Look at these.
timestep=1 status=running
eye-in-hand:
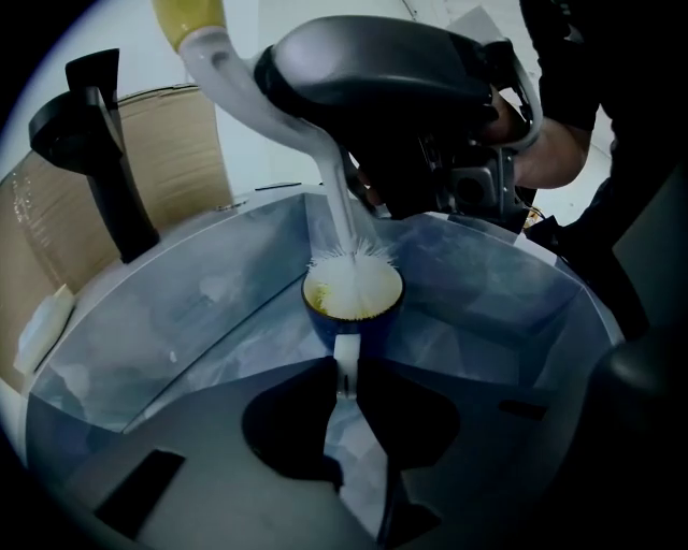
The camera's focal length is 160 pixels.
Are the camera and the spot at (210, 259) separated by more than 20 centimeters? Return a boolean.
False
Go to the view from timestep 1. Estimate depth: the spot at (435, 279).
It's roughly 16 centimeters from the lens.
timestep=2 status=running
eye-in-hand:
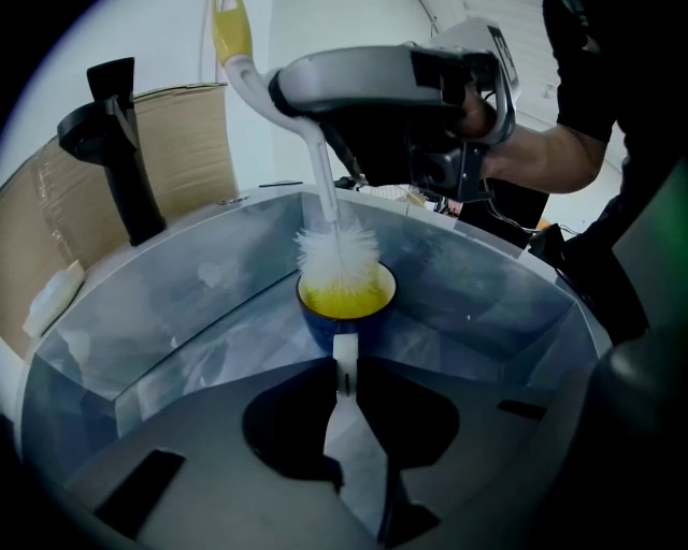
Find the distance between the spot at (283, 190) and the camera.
Maybe 23 centimeters.
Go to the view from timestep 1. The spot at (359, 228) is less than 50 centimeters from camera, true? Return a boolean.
True
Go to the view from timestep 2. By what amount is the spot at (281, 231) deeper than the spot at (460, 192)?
Roughly 12 centimeters farther from the camera.
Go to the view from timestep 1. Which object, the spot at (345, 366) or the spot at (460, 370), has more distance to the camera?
My answer is the spot at (460, 370).
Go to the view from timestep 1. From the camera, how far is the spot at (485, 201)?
The camera is 8 centimeters from the spot at (485, 201).
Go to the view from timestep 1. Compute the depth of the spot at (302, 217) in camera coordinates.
Roughly 23 centimeters from the viewpoint.
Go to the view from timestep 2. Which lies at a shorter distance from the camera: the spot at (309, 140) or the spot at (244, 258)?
It looks like the spot at (309, 140) is nearer.
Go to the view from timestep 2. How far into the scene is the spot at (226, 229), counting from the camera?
It's roughly 16 centimeters from the lens.
